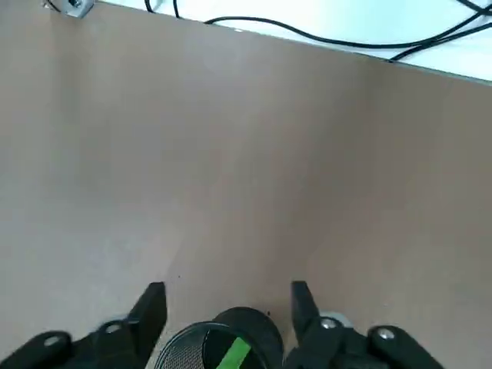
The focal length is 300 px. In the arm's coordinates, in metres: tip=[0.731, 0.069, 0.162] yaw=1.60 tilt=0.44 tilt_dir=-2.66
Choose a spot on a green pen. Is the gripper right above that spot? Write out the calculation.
Green pen: pixel (237, 351)
Where the gripper would land: (270, 280)
Error right in the image: about -0.027 m
Error up in the image: about -0.060 m
Image right, in the arm's axes = (cos(yaw), sin(yaw)) = (cos(1.60), sin(1.60)) = (-0.029, 1.000)
Image up, in the arm's axes = (-sin(yaw), cos(yaw)) = (-1.000, -0.029)
Move = error right * image right + error up * image up = -0.027 * (-0.029, 1.000) + (-0.060) * (-1.000, -0.029) = (0.061, -0.025) m
Target = tip + move = (0.731, 0.069) + (0.061, -0.025) = (0.792, 0.044) m
Distance to move = sqrt(0.061^2 + (-0.025)^2) = 0.066 m
Lined up (within 0.02 m)? 0.066 >= 0.02, so no
